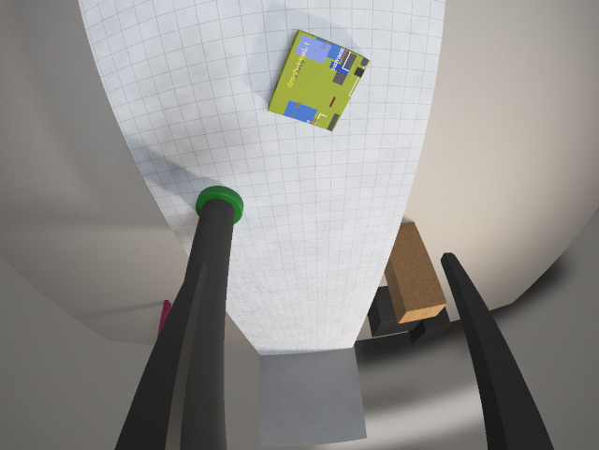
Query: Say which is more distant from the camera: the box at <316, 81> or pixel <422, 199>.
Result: Pixel <422, 199>.
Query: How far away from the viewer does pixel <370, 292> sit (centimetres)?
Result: 78.7cm.
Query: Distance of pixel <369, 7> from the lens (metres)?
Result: 0.241m.
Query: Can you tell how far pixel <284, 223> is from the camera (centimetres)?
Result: 52.7cm.
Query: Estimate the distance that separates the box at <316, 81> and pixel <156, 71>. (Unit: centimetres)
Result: 22.3cm.
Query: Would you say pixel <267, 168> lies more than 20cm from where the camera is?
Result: Yes.
